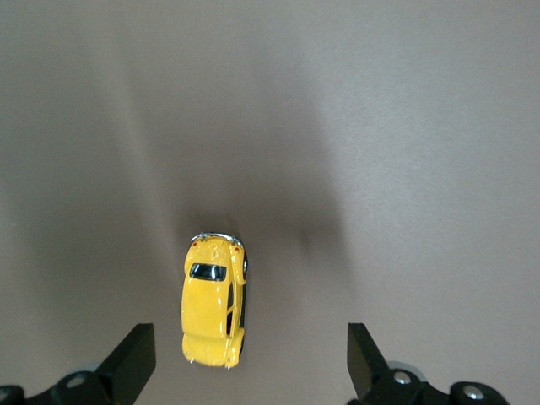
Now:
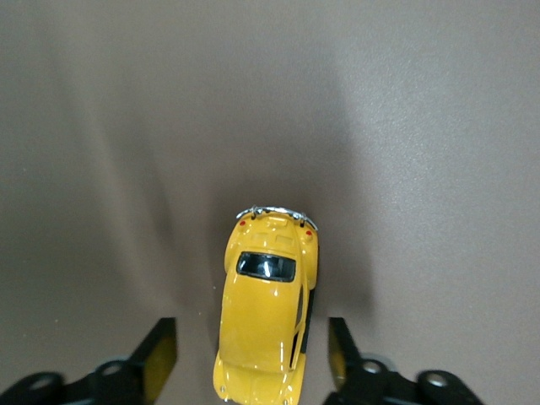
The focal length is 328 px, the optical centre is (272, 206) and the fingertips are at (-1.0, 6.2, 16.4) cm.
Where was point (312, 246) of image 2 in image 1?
[239, 257]
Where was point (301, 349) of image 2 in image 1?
[239, 323]
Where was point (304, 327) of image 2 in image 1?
[238, 308]
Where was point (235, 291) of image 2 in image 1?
[190, 289]
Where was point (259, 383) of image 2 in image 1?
[210, 348]
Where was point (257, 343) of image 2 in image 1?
[205, 321]
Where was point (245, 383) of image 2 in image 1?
[202, 349]
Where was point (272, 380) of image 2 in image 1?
[218, 346]
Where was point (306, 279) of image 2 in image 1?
[235, 278]
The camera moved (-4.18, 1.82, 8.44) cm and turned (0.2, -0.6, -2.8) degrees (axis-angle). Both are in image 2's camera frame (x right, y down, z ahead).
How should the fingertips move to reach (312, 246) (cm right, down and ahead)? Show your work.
Match in image 1: (239, 257)
Lens distortion: small
Corrected for the turn = (239, 257) rotated by (-0.2, 0.6, 2.8) degrees = (240, 257)
Shift in x = 240 - 312 = -72 px
Pixels from centre = 240 - 272 = -32 px
Depth = (focal length * move right - pixels from centre * move ahead) / shift = (328 * (-4.18) - (-32) * 8.44) / (-72) = (-1371.04 - (-270.08)) / (-72) = -1100.96 / (-72) = 15.3 cm
Right of the camera = (x - centre x) * depth / focal length = (312 - 272) * 15.3 / 328 = 1.9 cm
Down from the camera = (y - centre y) * depth / focal length = (246 - 206) * 15.3 / 328 = 1.9 cm
From the fingertips = (right, down, depth) - fingertips = (1.9, 1.9, 15.3) - (-1.0, 6.2, 16.4) = (2.9, -4.3, -1.1) cm
Between the fingers? no
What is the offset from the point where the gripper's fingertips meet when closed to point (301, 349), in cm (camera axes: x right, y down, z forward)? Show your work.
Match in image 1: (239, 323)
Lens distortion: small
Corrected for the turn = (239, 323) rotated by (-0.2, 0.6, 2.8) degrees = (237, 322)
Shift in x = 237 - 301 = -64 px
Pixels from centre = 237 - 272 = -35 px
Depth = (focal length * move right - pixels from centre * move ahead) / shift = (328 * (-4.18) - (-35) * 8.44) / (-64) = (-1371.04 - (-295.4)) / (-64) = -1075.64 / (-64) = 16.8 cm
Right of the camera = (x - centre x) * depth / focal length = (301 - 272) * 16.8 / 328 = 1.5 cm
Down from the camera = (y - centre y) * depth / focal length = (349 - 206) * 16.8 / 328 = 7.3 cm
From the fingertips = (right, down, depth) - fingertips = (1.5, 7.3, 16.8) - (-1.0, 6.2, 16.4) = (2.5, 1.1, 0.4) cm
Between the fingers? maybe
